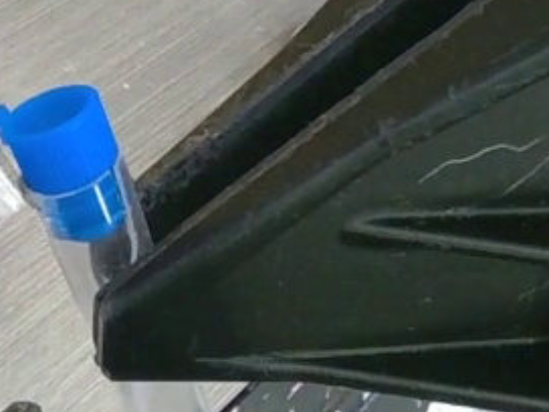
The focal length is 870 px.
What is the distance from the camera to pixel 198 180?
0.12 metres

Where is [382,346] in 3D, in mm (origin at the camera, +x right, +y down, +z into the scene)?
(15, 20, 123)

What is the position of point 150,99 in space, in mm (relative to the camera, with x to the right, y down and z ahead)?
(-66, -54, 459)

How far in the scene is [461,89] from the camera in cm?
10.0

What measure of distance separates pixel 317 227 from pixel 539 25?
0.105ft

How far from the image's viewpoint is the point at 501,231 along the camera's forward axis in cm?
11.3

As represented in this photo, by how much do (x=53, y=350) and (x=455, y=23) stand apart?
0.34 meters

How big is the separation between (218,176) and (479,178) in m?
0.03

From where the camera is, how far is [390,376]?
0.12m

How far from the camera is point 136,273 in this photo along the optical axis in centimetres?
10.9

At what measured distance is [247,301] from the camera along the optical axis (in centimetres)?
11.1

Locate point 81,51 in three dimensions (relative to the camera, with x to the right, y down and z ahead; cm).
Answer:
(-9.6, -7.6, 43.5)

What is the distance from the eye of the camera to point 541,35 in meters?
0.10

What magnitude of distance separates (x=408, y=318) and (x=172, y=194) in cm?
3.6

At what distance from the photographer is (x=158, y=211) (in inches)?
4.78

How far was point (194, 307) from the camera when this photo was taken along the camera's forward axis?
4.32 inches

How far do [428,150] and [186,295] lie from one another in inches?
1.31
